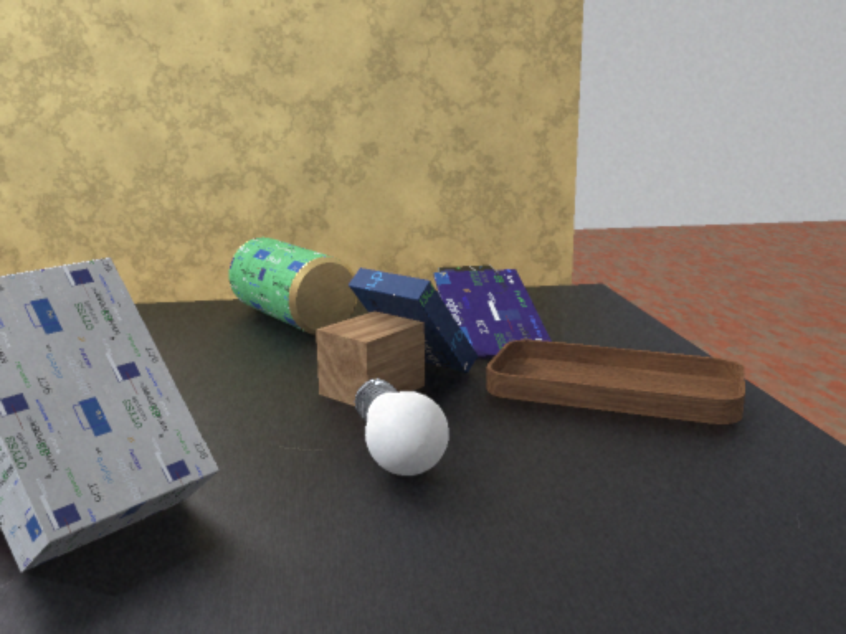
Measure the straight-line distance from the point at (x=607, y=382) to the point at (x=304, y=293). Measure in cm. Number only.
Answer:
25
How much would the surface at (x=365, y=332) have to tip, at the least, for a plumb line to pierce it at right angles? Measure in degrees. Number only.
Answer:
1
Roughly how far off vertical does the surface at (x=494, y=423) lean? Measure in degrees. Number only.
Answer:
90
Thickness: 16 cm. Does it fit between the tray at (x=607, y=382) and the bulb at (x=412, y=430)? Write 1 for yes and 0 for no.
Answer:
0
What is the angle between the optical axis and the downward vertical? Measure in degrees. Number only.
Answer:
74
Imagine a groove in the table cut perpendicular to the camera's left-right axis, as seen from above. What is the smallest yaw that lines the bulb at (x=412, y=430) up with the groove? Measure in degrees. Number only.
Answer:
22
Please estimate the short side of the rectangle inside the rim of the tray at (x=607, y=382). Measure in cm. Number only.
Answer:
8
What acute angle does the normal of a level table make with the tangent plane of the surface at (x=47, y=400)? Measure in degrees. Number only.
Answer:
40
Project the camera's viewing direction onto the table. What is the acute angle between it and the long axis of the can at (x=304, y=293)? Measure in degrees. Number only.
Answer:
37
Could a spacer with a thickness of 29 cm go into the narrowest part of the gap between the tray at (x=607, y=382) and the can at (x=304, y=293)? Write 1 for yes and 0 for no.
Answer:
0
